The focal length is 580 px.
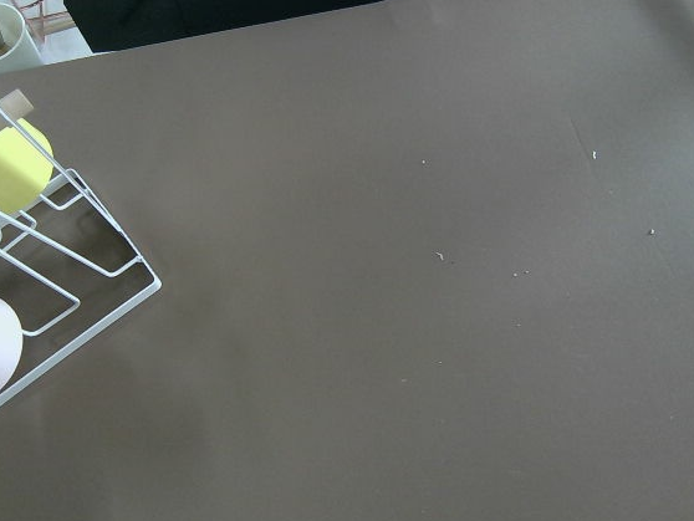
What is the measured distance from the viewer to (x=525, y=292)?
463 mm

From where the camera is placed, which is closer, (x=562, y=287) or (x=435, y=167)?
(x=562, y=287)

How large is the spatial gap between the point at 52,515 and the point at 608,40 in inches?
24.12

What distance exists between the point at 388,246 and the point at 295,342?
0.357 feet

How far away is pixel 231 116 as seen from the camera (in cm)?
51.4

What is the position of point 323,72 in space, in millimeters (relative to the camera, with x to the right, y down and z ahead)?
(-21, -172, 531)

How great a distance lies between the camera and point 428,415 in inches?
16.94

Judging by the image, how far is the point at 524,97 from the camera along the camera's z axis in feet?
1.721

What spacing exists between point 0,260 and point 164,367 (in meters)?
0.166

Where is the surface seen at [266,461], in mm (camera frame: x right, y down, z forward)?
(-58, 146, 417)

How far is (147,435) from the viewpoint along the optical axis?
422mm

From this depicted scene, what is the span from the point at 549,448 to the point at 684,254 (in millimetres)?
197

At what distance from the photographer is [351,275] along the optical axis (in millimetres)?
466

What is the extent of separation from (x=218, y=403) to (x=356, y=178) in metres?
0.215

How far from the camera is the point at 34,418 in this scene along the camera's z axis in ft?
1.394

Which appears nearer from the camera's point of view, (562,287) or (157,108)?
(562,287)

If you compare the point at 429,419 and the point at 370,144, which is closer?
the point at 429,419

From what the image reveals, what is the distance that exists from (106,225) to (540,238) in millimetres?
358

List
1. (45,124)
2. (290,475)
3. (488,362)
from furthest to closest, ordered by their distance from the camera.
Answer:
1. (45,124)
2. (488,362)
3. (290,475)

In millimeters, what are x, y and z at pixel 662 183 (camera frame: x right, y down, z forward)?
(268, -65, 497)

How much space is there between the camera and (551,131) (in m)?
0.513

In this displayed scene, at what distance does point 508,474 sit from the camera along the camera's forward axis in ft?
1.370

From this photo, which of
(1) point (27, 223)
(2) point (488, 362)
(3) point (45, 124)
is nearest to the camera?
(2) point (488, 362)
